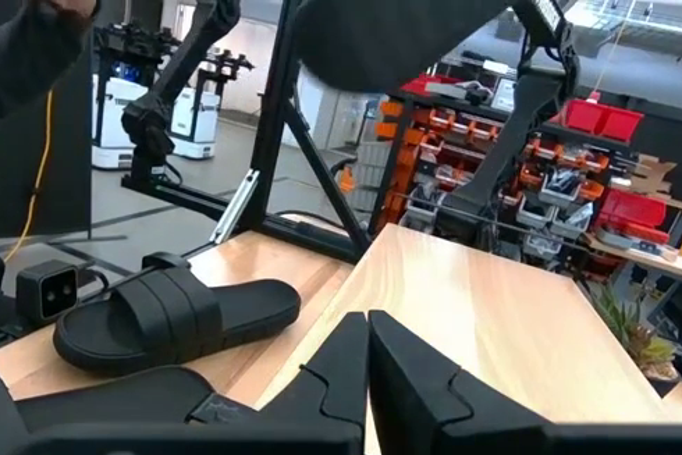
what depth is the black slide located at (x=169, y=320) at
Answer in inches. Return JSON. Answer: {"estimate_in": 15.6}
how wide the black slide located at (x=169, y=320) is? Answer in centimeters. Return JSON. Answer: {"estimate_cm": 9.4}
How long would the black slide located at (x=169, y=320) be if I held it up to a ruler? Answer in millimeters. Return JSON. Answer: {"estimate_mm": 248}
